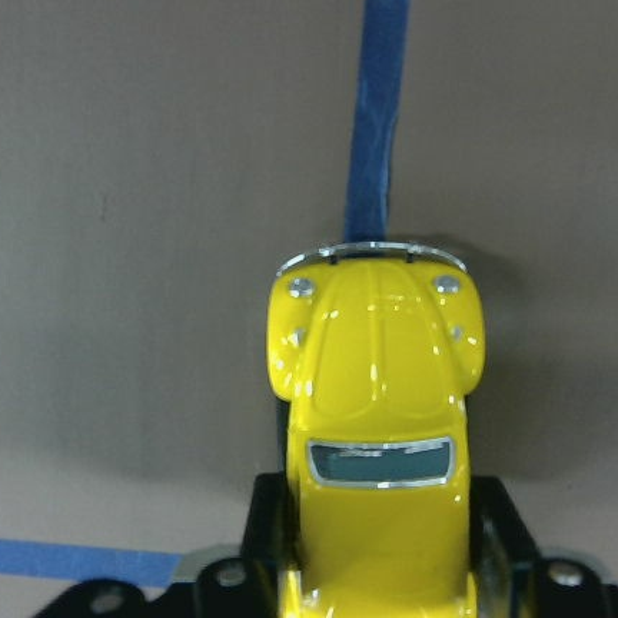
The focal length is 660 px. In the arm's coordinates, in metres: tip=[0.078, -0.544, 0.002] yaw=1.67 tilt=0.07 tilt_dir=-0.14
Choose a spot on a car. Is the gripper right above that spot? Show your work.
Car: at (376, 361)
Going straight down, the gripper lands at: (377, 514)
Gap right in the image: about -0.001 m
Gap up in the image: about 0.043 m
Image right, in the arm's axes = (cos(yaw), sin(yaw)) = (cos(1.67), sin(1.67)) = (-0.099, 0.995)
Image up, in the arm's axes = (-sin(yaw), cos(yaw)) = (-0.995, -0.099)
Move = gap right * image right + gap up * image up = -0.001 * (-0.099, 0.995) + 0.043 * (-0.995, -0.099) = (-0.043, -0.005) m
Goal = tip + move = (0.078, -0.544) + (-0.043, -0.005) = (0.035, -0.549) m
Distance to move = sqrt((-0.043)^2 + (-0.005)^2) = 0.043 m
Lined up (within 0.02 m)? 0.043 >= 0.02, so no
